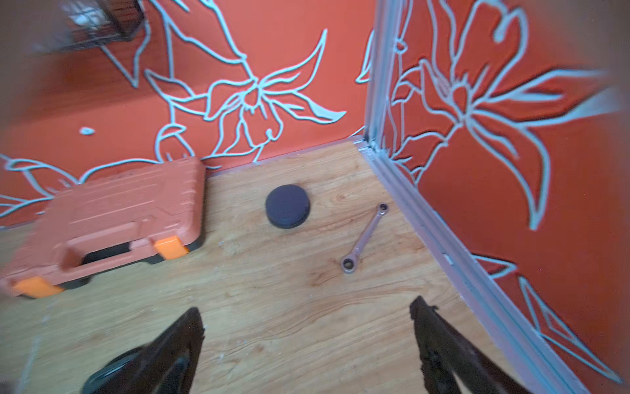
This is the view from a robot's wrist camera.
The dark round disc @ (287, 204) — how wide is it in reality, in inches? ~3.1 in
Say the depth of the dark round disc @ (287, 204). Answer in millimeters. ~395 mm
